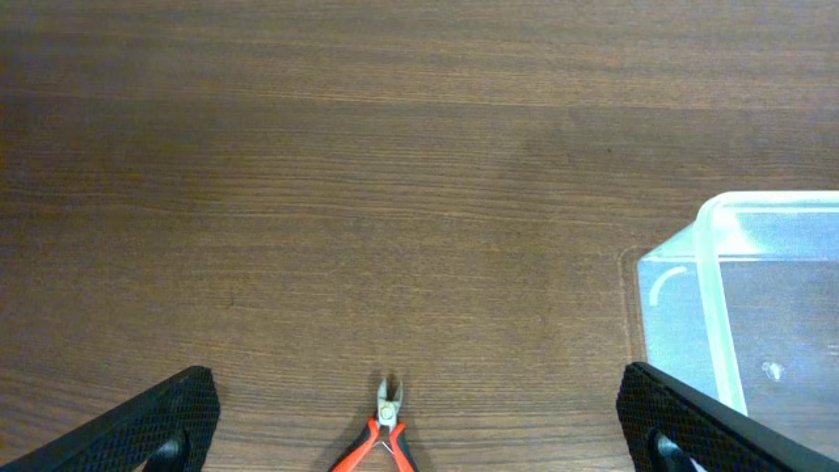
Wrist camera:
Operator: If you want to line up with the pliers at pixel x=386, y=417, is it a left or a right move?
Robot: left
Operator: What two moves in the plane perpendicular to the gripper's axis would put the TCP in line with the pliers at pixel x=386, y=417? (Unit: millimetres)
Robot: left 22, down 156
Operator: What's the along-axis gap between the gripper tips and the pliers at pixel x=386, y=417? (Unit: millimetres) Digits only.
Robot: 127
